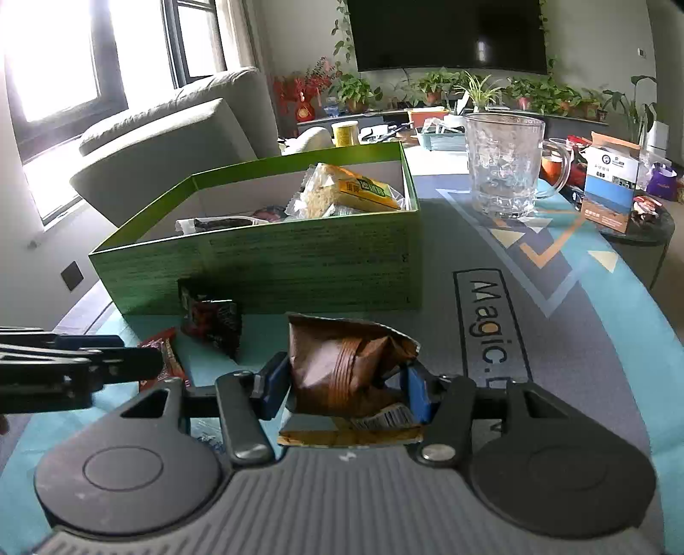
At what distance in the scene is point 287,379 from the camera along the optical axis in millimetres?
115

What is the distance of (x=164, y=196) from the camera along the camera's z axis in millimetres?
313

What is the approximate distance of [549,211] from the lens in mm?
285

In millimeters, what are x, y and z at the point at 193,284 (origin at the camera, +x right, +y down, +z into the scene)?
(-109, 0, 210)

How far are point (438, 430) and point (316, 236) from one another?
0.437 ft

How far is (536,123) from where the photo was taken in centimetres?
23.4

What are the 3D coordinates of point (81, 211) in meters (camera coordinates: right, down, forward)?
(-0.996, -0.275, 0.866)

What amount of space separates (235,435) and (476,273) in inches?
8.05

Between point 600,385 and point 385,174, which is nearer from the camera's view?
point 600,385

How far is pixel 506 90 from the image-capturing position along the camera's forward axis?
1.911 meters

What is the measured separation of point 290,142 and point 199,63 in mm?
1119

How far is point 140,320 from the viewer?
23.4 cm

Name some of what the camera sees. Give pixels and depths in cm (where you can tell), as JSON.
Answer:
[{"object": "glass mug", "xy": [505, 167]}, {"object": "crumpled brown snack packet", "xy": [342, 367], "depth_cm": 11.2}, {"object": "red snack packet", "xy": [165, 346]}, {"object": "small blue-and-brown carton", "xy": [611, 188]}, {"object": "black-and-red packet", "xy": [212, 318], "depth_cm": 18.6}, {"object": "green box", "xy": [299, 265], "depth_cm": 18.9}]

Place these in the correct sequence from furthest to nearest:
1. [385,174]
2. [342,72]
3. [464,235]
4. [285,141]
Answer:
[342,72] > [285,141] > [385,174] > [464,235]

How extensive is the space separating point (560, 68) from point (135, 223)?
2958mm

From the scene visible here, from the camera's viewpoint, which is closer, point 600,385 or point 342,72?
point 600,385

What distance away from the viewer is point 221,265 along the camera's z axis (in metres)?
0.196

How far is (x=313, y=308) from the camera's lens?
0.209 meters
